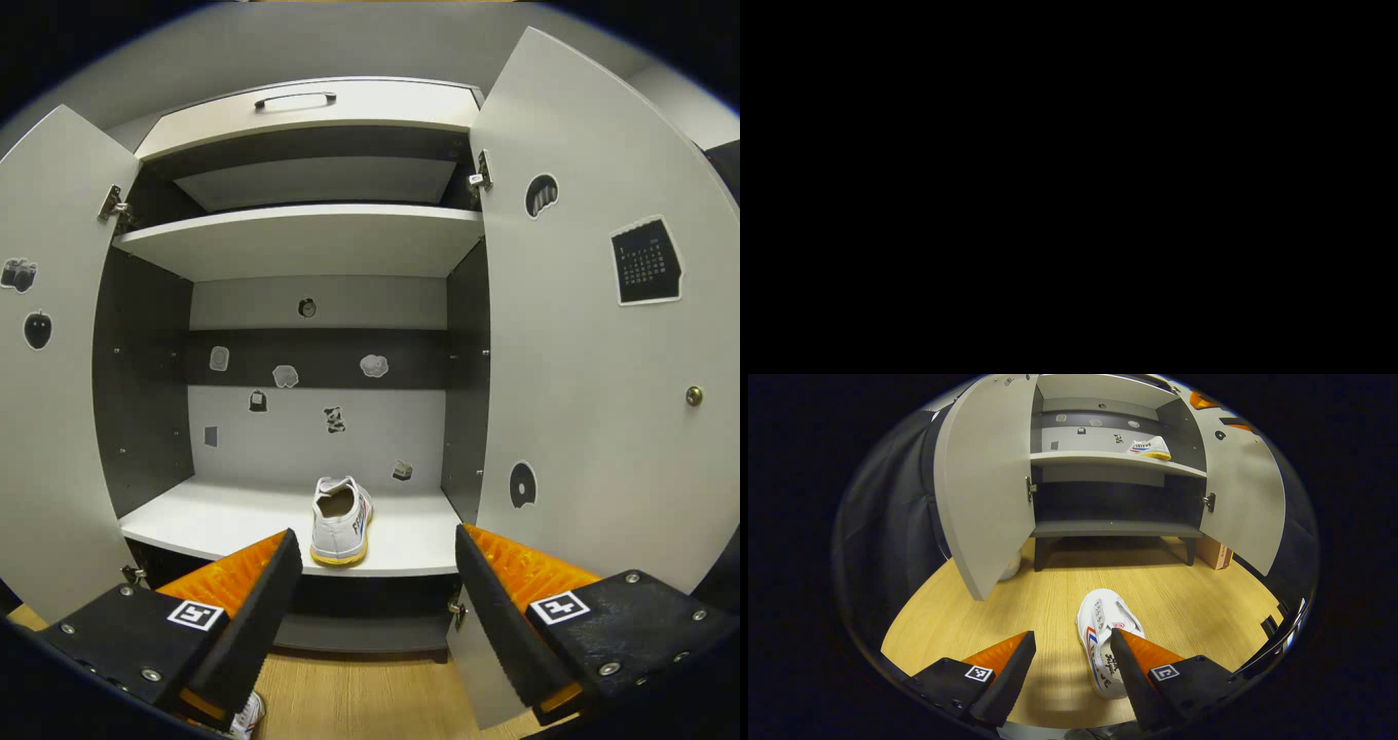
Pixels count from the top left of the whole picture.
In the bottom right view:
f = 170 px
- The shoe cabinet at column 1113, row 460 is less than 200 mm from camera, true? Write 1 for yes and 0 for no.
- 0
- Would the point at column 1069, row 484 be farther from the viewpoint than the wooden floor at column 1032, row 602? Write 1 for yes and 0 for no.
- 1
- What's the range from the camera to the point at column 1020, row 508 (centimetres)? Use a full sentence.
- From the lens, the point at column 1020, row 508 is about 29.8 cm away.
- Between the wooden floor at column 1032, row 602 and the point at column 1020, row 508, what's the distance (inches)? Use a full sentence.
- distance from the wooden floor at column 1032, row 602 to the point at column 1020, row 508 is roughly 9.2 in
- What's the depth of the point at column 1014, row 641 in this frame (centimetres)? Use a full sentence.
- The point at column 1014, row 641 has a depth from the camera of 12.4 cm.
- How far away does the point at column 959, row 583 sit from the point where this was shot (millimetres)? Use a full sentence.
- The point at column 959, row 583 appears at a camera distance of 398 mm.
